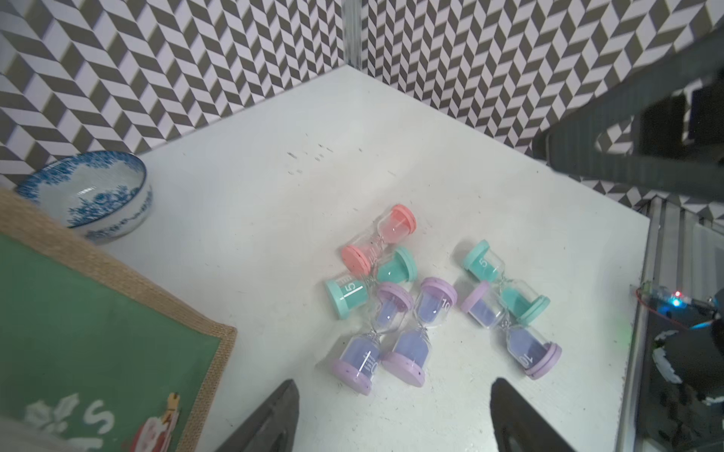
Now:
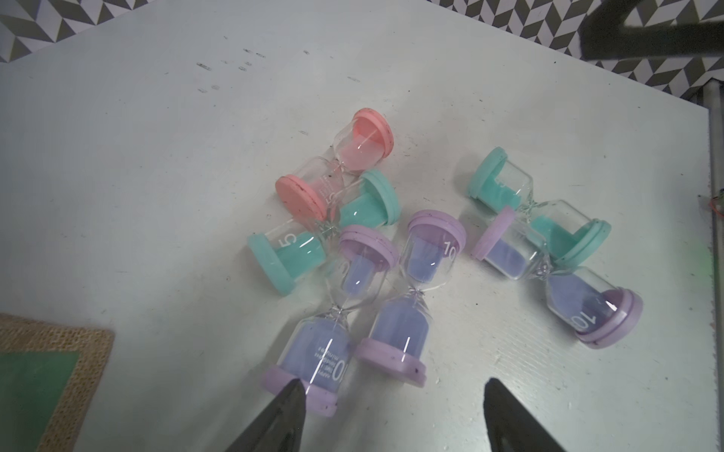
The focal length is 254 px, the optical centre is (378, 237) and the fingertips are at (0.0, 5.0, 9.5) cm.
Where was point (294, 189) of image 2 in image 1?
[354, 255]
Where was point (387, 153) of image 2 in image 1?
[411, 232]
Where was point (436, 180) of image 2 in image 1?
[443, 253]
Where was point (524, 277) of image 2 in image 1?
[493, 328]
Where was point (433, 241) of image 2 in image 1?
[436, 296]
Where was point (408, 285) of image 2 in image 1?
[418, 323]
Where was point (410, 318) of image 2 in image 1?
[417, 344]
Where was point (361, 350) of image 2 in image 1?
[388, 357]
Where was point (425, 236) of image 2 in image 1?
[431, 293]
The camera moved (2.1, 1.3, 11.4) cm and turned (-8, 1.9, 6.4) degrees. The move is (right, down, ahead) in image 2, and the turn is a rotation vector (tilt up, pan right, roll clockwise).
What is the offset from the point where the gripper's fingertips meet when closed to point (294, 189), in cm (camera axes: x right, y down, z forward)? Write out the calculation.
In image 1: (354, 255)
Lens distortion: small
Corrected for the turn = (354, 255) rotated by (8, -1.9, -6.4) degrees = (346, 223)
Parallax in x = 346 − 294 = 52 px
Pixels from centre = 346 − 378 = -32 px
Depth = (focal length × move right − pixels from centre × move ahead) ÷ parallax = (254 × 2.1 − (-32) × 11.4) ÷ 52 = (533.4 − (-364.8)) ÷ 52 = 898.2 ÷ 52 = 17.3 cm
Right of the camera ≈ -5.7 cm
Down from the camera ≈ -3.1 cm
Offset = (right, down, depth) − fingertips = (-5.7, -3.1, 17.3) − (0.0, 5.0, 9.5) = (-5.7, -8.1, 7.8) cm
Between the fingers? no
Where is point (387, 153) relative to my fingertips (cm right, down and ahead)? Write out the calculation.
In image 1: (411, 232)
Lens distortion: small, but non-square pixels can throw off triangulation
Estimated depth ≈ 22.8 cm
Right of the camera ≈ 0.9 cm
Down from the camera ≈ -7.1 cm
Offset = (right, down, depth) − fingertips = (0.9, -7.1, 22.8) − (0.0, 5.0, 9.5) = (0.9, -12.1, 13.3) cm
Between the fingers? no
